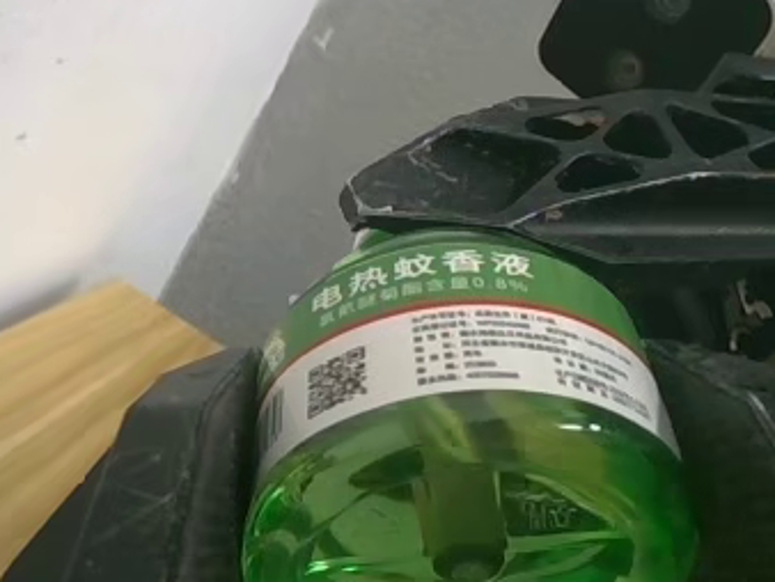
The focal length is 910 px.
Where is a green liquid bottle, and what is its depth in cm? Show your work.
Position in the image: (473, 516)
Endpoints: (260, 455), (677, 455)
Apparent size = 677 - 260 = 417 px
True size: about 3.7 cm
Depth = focal length * true size / apparent size = 910 * 3.7 / 417 = 8.1 cm
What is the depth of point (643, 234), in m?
0.103
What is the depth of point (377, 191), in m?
0.100
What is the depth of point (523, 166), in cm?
10.8
